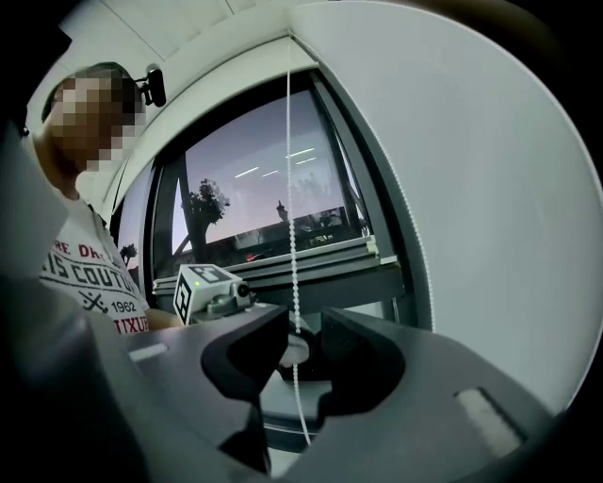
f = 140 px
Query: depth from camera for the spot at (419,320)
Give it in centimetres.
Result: Depth: 19.3 cm.
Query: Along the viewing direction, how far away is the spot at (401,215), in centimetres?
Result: Estimated at 22.3 cm.
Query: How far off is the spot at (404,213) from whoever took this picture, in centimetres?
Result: Around 22.2 cm.
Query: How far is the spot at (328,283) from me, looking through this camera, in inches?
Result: The depth is 10.8 in.
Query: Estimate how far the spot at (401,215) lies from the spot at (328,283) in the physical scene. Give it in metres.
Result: Best guess: 0.188 m.
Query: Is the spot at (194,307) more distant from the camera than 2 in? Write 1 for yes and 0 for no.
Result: 1
